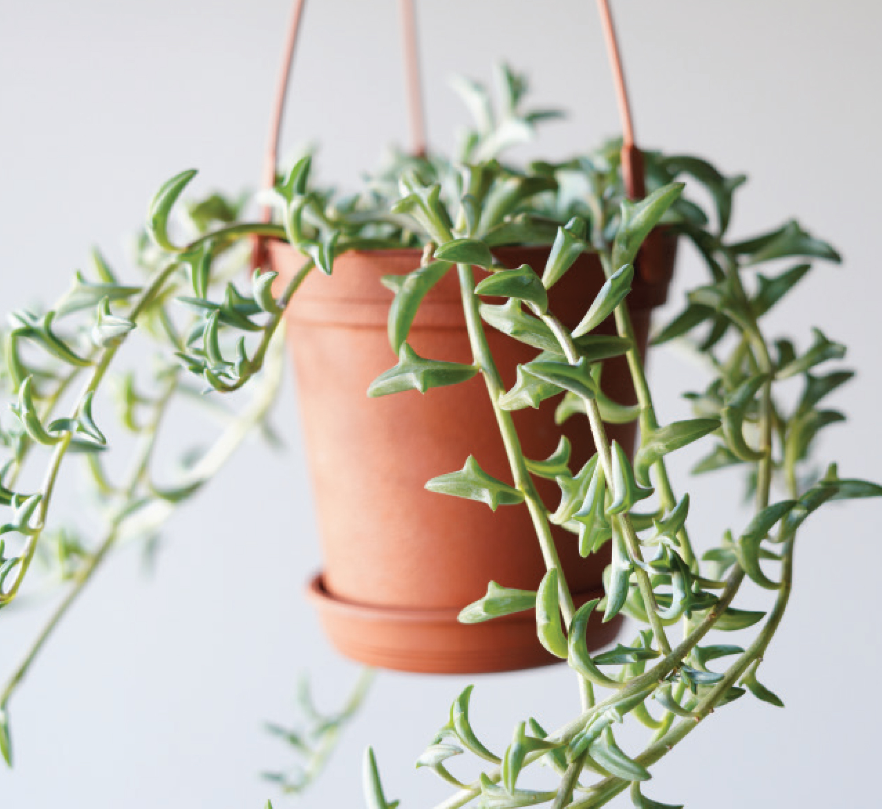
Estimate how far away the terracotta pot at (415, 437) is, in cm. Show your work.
Opposite edges: (415, 249), (415, 672)
Real span ≈ 13.0 cm
Span in the image = 672 − 249 = 423 px
Focal length ≈ 2080 px
Distance = focal length × real span / span in the image = 2080 × 13.0 / 423 = 63.9 cm
